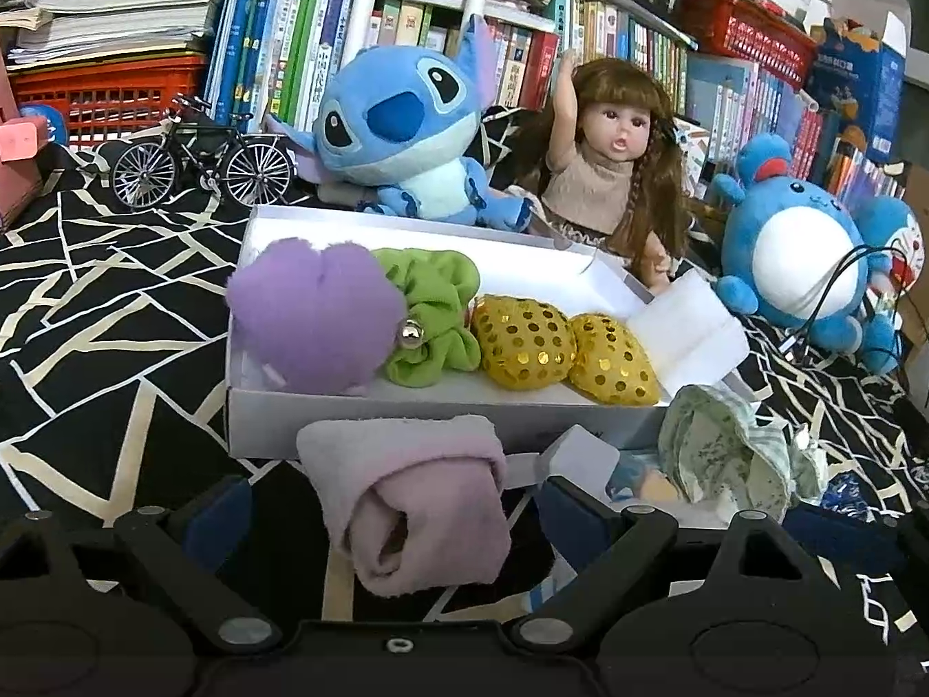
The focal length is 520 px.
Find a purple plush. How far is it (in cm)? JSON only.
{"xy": [316, 317], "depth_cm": 22.4}
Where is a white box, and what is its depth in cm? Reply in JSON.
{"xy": [575, 279], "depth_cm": 43.6}
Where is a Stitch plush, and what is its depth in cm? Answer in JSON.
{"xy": [400, 114], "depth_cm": 38.2}
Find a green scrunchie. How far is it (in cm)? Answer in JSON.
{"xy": [438, 282], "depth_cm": 25.9}
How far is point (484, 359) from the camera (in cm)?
27.4
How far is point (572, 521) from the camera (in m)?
0.11
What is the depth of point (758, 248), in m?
0.47
